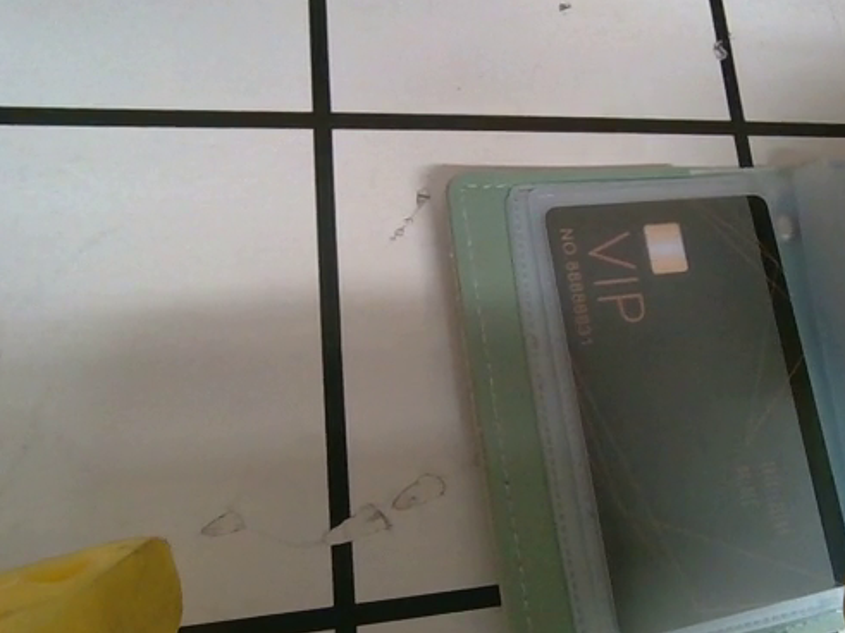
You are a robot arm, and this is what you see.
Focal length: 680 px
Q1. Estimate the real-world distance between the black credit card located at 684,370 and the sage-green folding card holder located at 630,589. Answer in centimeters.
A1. 4.5 centimetres

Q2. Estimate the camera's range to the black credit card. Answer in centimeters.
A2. 14.3 centimetres

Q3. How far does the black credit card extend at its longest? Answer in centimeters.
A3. 8.9 centimetres

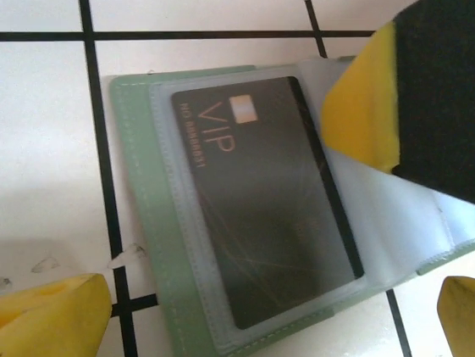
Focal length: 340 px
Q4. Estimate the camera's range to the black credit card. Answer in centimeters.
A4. 12.7 centimetres

